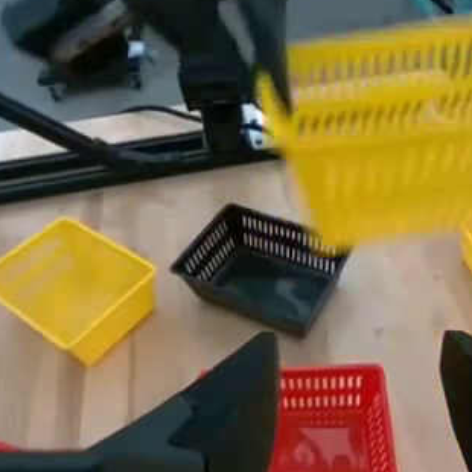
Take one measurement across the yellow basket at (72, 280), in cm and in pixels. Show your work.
Actual size ~ 11.7 cm
Opposite edges: (37, 329), (106, 238)
Size in pixels = sqrt((106 - 37)**2 + (329 - 238)**2) = 114 px
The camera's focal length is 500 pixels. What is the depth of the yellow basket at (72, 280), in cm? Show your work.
Distance = focal length * actual size / size in pixels = 500 * 11.7 / 114 = 51.3 cm
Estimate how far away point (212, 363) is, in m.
0.470
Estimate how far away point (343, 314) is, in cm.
50.4
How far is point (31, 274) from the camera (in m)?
0.520
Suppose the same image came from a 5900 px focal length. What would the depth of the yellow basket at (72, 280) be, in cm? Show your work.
Distance = focal length * actual size / size in pixels = 5900 * 11.7 / 114 = 605.5 cm
